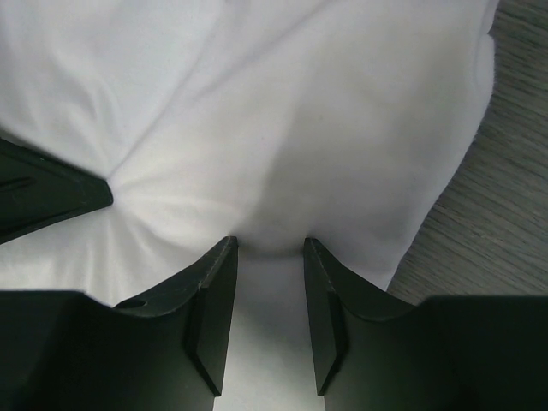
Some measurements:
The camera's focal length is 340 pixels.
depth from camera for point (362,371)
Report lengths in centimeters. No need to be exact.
6 centimeters
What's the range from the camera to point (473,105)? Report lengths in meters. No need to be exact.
0.12 meters
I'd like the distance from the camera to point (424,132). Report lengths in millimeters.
124 millimeters
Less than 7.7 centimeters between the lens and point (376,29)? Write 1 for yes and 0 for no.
0
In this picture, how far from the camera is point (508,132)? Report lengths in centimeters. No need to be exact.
12 centimeters
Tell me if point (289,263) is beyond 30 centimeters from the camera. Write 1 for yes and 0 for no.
0
